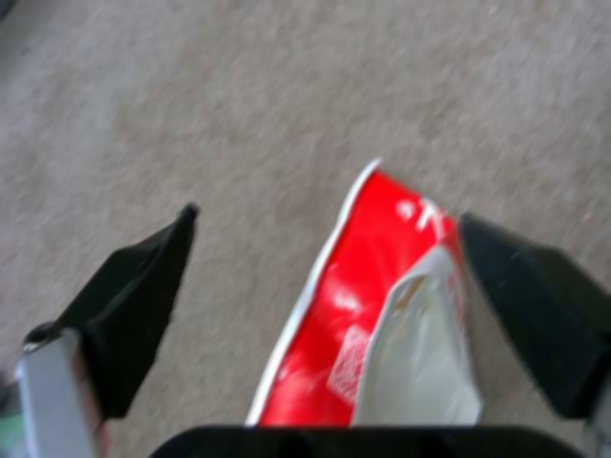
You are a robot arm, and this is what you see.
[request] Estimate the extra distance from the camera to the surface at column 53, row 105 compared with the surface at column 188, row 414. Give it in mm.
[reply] Depth difference is 93 mm.
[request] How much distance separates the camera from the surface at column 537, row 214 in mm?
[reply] Maybe 178 mm.
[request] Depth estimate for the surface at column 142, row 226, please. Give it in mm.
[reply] 238 mm or so.
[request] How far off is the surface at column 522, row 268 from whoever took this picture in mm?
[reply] Somewhere near 89 mm.
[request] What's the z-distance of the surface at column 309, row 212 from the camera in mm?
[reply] Its depth is about 209 mm.
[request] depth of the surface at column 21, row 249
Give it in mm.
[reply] Estimated at 257 mm.
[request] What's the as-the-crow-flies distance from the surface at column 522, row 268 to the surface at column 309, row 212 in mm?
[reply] Straight line: 136 mm.
